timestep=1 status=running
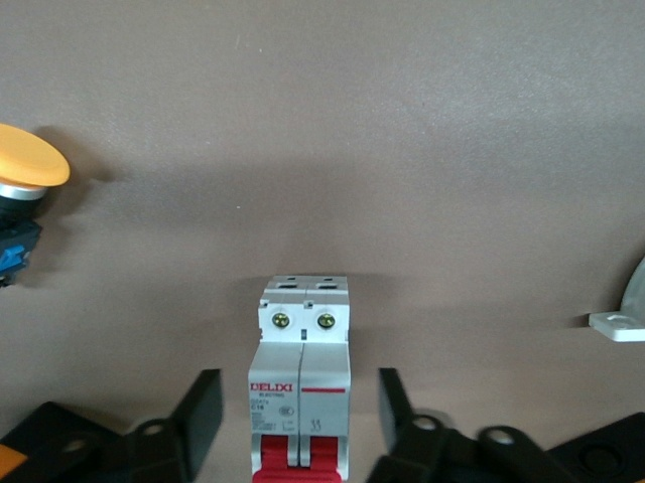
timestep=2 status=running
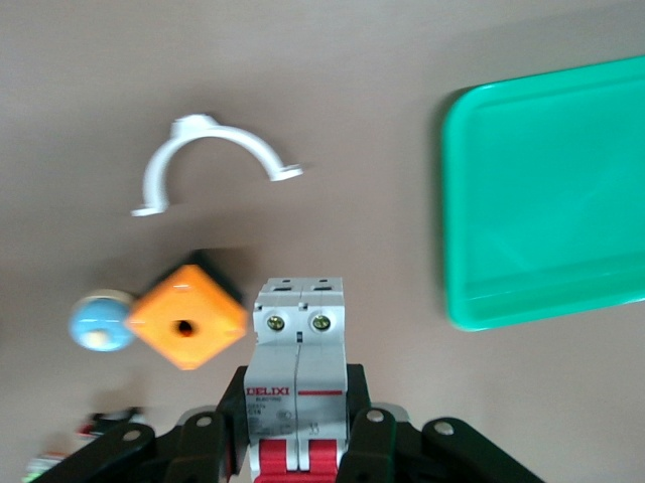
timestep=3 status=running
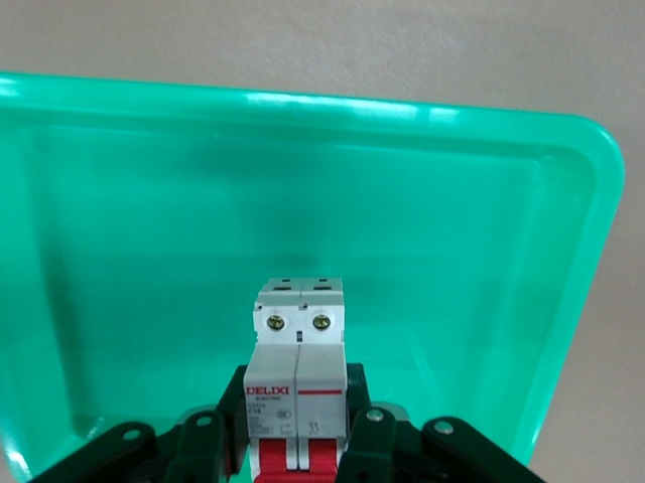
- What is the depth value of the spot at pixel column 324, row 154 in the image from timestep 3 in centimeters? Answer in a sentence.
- Its depth is about 20.7 cm.
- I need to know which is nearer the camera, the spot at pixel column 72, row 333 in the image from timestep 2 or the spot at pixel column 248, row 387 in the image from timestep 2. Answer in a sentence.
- I'd say the spot at pixel column 248, row 387 in the image from timestep 2.
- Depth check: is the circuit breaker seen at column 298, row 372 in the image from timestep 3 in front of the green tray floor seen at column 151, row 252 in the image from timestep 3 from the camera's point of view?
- yes
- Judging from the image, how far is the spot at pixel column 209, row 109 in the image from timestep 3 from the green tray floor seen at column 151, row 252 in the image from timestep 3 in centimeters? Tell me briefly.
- Around 9.6 cm, point to point.
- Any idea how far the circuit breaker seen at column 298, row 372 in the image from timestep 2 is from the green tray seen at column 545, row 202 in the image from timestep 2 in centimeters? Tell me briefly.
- Somewhere around 37.1 cm.
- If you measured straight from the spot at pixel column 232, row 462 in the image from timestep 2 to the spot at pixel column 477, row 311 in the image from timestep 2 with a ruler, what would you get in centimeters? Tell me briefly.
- Around 37.7 cm.
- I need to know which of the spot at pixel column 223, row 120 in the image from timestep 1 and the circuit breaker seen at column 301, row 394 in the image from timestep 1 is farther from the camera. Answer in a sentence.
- I'd go with the spot at pixel column 223, row 120 in the image from timestep 1.
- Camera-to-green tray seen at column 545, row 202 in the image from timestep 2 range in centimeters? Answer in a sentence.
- Its depth is about 40.6 cm.
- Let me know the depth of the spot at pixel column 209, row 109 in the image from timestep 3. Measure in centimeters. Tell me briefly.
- Looks like 17.3 cm.
